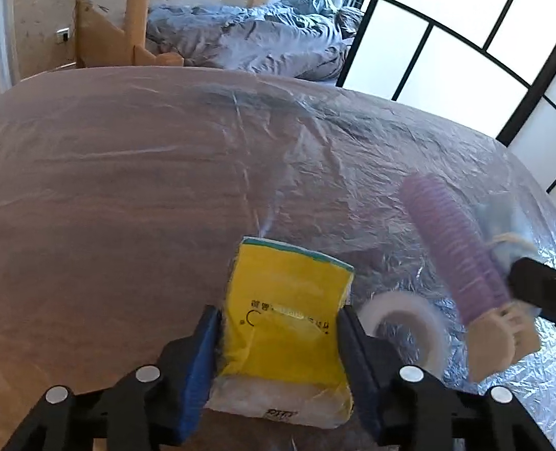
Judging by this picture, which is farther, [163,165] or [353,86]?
[353,86]

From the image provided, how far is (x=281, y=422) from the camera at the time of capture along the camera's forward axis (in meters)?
0.110

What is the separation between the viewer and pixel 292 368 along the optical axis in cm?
10.4

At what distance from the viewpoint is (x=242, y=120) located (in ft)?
0.768

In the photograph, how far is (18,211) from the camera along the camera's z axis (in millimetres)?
136

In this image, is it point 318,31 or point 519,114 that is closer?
point 519,114

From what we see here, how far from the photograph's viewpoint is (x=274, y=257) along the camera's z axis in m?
0.118

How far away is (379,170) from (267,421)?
19.6 centimetres

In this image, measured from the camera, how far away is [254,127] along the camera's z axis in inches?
9.09

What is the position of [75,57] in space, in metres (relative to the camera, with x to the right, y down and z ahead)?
(-1.410, -1.198, 1.626)

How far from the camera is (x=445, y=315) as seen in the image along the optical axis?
0.536ft

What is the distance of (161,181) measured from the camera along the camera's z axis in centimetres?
17.6

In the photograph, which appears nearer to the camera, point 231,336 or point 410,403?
point 410,403

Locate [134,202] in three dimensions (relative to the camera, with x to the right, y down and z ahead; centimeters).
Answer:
(-7.9, -1.4, 16.1)

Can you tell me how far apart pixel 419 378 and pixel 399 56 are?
125.9 centimetres

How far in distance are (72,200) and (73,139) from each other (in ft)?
0.203

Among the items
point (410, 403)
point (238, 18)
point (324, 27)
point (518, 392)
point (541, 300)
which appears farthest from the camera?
point (324, 27)

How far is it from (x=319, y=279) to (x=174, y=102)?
194 millimetres

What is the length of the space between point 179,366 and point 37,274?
0.100 m

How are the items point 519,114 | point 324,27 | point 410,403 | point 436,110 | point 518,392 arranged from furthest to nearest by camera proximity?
1. point 324,27
2. point 436,110
3. point 519,114
4. point 518,392
5. point 410,403

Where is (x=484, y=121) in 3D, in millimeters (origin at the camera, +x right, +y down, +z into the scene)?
(801, -417, 983)

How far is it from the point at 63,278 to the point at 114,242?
0.108 feet

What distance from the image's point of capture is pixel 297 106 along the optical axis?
269 mm
